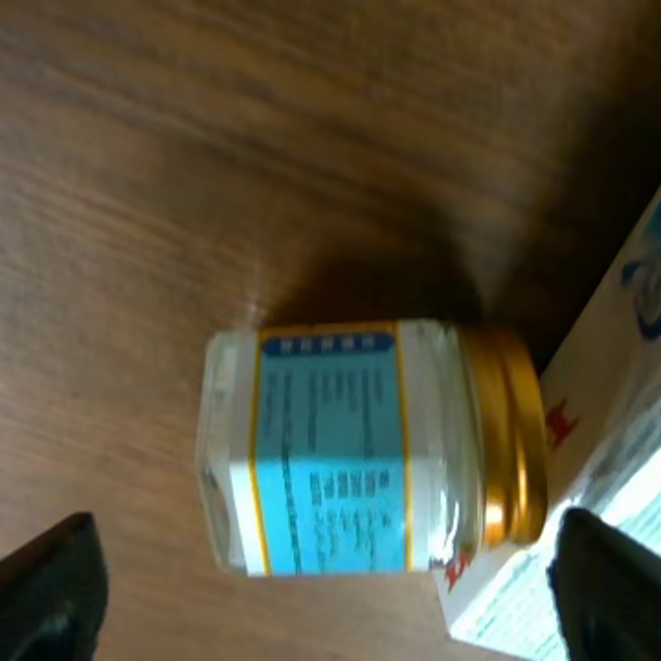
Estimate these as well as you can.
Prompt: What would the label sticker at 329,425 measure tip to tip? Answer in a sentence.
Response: That's around 3.6 cm.

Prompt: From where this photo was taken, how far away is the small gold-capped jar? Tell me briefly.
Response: Roughly 8.2 cm.

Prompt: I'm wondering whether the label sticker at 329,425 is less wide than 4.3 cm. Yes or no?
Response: Yes

